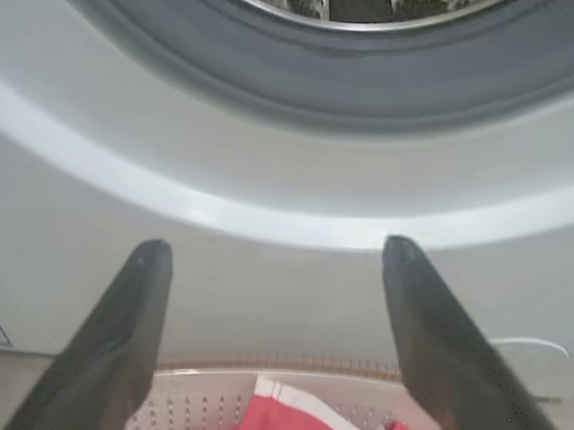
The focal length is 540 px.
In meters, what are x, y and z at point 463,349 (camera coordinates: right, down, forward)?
(0.025, 0.019, 0.076)

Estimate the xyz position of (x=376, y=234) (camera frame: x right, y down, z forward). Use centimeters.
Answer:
(5.7, 1.2, 34.1)

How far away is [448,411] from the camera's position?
74mm

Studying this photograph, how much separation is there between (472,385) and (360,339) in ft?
1.203

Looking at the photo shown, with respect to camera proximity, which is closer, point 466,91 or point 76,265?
point 466,91

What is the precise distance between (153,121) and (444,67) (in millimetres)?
157

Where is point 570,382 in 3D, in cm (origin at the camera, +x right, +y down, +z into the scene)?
(26.5, 15.7, 49.0)

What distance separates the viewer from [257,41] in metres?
0.283

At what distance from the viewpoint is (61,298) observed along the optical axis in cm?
40.2

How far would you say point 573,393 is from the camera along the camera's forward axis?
1.678ft

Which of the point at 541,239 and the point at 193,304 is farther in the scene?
the point at 193,304

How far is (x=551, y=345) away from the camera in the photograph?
0.428m

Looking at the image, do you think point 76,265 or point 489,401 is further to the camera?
point 76,265

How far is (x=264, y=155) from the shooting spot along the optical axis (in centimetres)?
31.0

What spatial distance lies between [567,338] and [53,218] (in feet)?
1.293

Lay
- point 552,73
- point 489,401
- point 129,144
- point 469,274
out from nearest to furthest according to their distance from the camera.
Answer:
point 489,401 → point 552,73 → point 129,144 → point 469,274

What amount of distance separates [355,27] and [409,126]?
63 millimetres

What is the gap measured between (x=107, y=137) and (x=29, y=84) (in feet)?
0.156

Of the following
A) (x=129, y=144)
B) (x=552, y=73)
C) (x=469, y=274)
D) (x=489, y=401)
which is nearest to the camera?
(x=489, y=401)

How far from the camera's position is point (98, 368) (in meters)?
0.076

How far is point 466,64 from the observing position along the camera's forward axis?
0.273m

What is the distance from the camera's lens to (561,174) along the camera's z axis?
30.7 centimetres

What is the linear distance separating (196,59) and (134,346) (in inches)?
8.20
